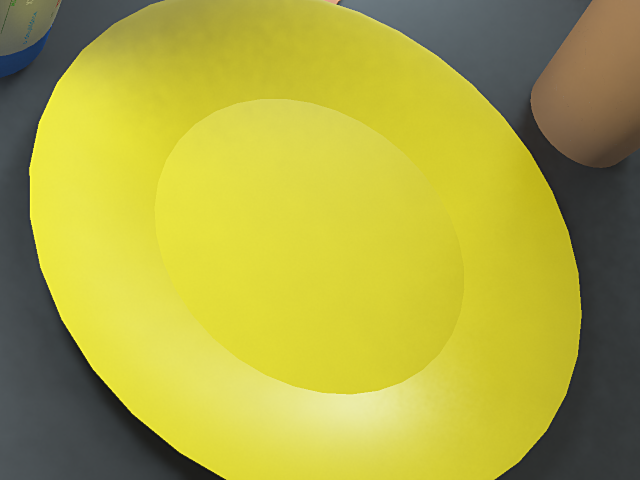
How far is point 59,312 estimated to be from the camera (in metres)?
0.42

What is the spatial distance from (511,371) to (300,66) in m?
0.16

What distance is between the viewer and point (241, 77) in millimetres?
520

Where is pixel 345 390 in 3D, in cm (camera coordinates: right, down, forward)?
(1.0, 5.7, 46.9)

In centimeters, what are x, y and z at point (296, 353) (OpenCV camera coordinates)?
(-0.9, 4.3, 46.8)

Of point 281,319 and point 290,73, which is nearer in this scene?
point 281,319

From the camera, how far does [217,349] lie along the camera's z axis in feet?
1.49

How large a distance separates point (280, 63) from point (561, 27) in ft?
0.58

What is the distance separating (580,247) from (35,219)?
0.824ft

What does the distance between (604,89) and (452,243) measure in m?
0.10

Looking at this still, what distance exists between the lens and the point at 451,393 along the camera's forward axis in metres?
0.48

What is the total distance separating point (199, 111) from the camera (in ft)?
1.66

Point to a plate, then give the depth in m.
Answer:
(303,245), 0.494 m

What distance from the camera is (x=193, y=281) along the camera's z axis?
466 mm

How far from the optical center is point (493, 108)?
0.56 m

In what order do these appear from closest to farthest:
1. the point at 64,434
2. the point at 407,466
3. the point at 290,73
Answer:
the point at 64,434 → the point at 407,466 → the point at 290,73

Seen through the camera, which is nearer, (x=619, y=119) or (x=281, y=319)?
(x=281, y=319)

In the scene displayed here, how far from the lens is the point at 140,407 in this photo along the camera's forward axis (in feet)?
1.38
